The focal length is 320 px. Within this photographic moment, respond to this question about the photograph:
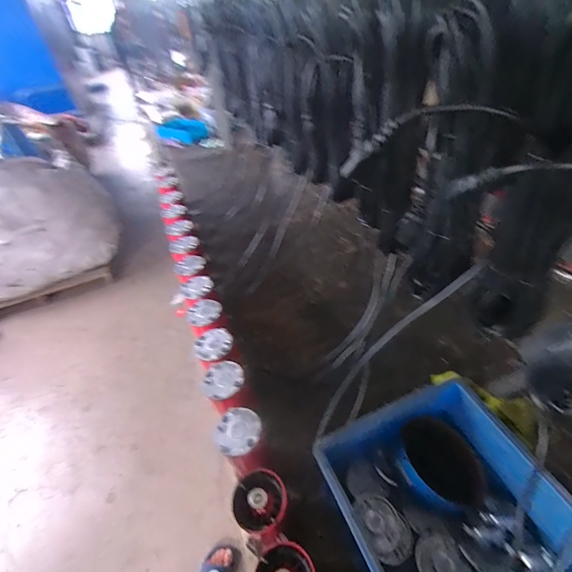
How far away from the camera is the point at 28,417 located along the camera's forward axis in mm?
1704

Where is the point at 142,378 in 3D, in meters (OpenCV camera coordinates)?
(-0.792, 0.513, 1.778)

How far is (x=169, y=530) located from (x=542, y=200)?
1.57 m

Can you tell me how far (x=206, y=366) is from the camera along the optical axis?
625mm

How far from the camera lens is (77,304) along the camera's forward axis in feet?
7.77

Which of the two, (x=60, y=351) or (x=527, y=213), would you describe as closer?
(x=527, y=213)

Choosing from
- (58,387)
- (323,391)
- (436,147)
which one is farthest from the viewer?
(58,387)

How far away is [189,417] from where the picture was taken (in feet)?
5.20

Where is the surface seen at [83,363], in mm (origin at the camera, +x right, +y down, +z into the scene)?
(-1223, 468, 1937)

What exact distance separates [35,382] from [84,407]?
448 millimetres

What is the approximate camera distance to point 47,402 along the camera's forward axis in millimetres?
1764

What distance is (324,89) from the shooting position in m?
0.58

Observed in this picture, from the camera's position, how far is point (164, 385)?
172.0 cm

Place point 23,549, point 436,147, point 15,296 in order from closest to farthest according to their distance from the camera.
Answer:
point 436,147 < point 23,549 < point 15,296

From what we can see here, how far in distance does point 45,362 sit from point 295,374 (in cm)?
195.2

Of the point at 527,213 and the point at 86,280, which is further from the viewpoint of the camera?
the point at 86,280

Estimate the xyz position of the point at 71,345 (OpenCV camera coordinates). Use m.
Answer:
(-1.358, 0.377, 2.037)

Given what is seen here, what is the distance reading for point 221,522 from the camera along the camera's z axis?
4.126 ft

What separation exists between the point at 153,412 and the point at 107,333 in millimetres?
727

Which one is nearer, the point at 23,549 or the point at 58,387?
the point at 23,549

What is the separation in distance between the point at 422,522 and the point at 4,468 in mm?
1876

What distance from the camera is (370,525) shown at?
528 millimetres

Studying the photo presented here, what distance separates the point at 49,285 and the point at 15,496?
1.33 meters
